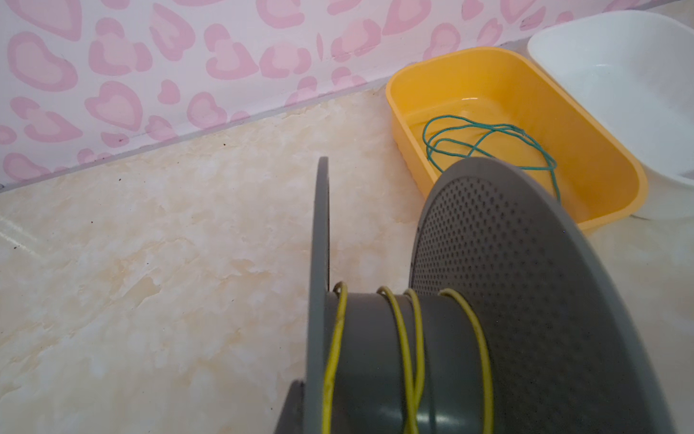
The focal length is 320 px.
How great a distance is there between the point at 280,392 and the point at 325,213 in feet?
0.76

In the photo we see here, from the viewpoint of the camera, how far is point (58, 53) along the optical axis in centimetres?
36.0

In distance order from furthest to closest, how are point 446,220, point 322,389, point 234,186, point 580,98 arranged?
point 580,98 > point 234,186 > point 446,220 > point 322,389

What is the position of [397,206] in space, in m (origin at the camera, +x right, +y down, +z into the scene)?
(0.054, -0.011, 0.372)

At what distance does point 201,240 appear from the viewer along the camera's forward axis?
1.189 feet

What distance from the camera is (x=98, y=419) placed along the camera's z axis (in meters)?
0.27

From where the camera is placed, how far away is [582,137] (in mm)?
339

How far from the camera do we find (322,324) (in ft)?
0.26

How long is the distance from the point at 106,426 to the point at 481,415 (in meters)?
0.32

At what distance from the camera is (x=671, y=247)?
330 millimetres

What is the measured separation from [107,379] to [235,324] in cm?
12.9

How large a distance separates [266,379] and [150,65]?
0.40 meters

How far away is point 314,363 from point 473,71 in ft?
1.42

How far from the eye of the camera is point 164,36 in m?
0.39

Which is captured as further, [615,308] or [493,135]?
[493,135]

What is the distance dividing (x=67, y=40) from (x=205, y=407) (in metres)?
0.43

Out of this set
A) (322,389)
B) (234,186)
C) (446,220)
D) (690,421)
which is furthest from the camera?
(234,186)

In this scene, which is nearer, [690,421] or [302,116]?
[690,421]

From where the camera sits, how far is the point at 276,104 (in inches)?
19.81

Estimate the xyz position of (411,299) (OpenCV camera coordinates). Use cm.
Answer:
(2.6, 3.2, 13.7)

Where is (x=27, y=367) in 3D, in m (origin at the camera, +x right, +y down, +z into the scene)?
(-0.325, 0.143, 0.292)

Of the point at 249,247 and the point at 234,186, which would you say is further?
the point at 234,186

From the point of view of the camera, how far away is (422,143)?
41.5 cm
